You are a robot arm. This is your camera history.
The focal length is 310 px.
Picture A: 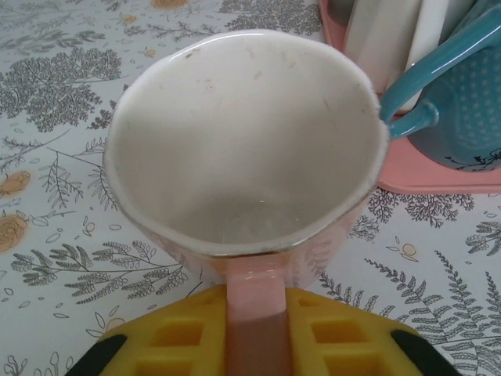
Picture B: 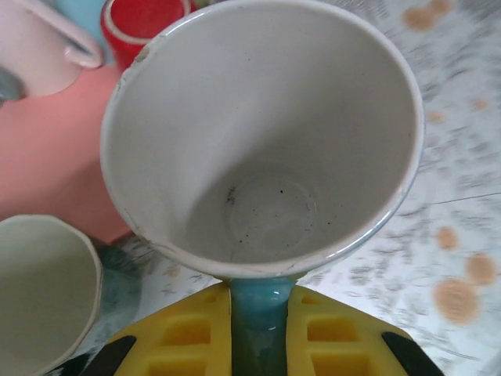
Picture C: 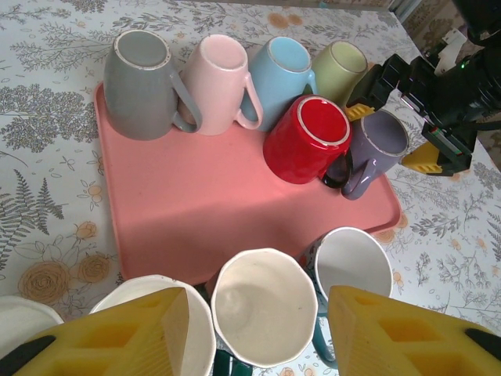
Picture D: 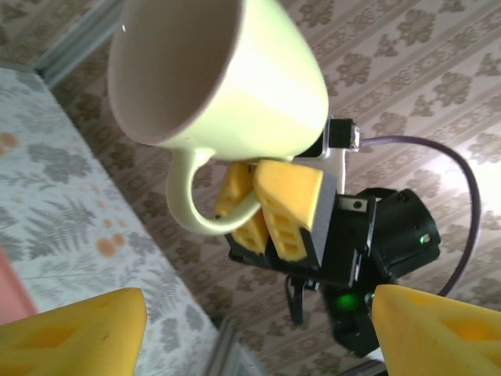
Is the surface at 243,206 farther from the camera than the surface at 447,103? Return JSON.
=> {"result": false}
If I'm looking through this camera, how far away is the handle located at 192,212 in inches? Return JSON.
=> {"result_in": 4.7}
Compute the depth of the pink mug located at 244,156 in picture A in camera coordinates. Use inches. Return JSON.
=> {"result_in": 5.5}
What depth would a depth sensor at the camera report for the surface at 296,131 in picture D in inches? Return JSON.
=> {"result_in": 6.1}
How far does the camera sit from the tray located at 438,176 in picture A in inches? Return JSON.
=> {"result_in": 8.1}
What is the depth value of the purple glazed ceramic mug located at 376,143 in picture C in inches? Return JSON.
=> {"result_in": 14.6}
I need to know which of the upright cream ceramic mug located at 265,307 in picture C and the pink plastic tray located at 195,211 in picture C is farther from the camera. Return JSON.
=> {"result": "pink plastic tray"}
